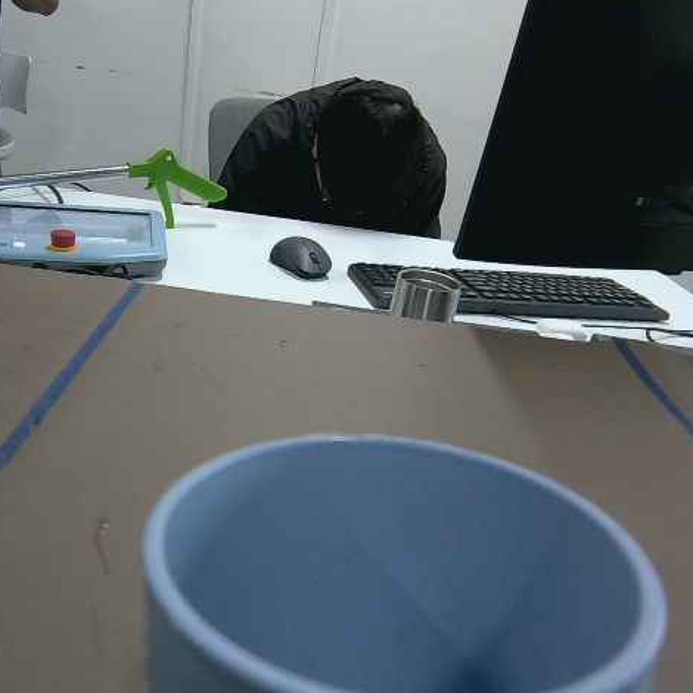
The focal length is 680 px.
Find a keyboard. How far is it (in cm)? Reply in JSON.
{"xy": [502, 294], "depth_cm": 93.6}
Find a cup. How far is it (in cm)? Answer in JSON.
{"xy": [426, 524], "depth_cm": 18.4}
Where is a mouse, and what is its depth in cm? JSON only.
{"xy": [300, 257], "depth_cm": 95.6}
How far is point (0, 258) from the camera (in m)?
0.78
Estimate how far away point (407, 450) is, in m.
0.18
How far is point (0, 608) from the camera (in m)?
0.25
